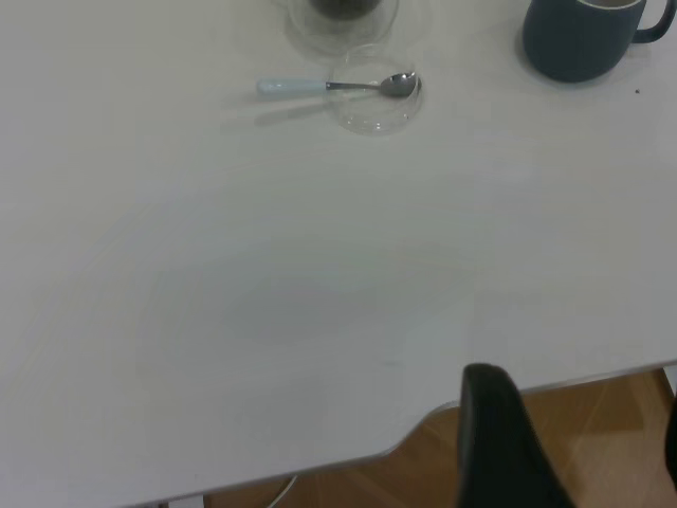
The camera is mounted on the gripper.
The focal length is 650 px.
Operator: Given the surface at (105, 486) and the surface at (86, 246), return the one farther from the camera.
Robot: The surface at (86, 246).
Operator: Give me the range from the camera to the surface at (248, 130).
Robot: 57.1 cm.
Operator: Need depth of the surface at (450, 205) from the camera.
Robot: 54.5 cm.
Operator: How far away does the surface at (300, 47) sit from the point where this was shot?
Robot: 61.0 cm.
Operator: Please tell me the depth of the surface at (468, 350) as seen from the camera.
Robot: 49.5 cm.
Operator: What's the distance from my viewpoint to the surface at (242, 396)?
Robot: 47.7 cm.
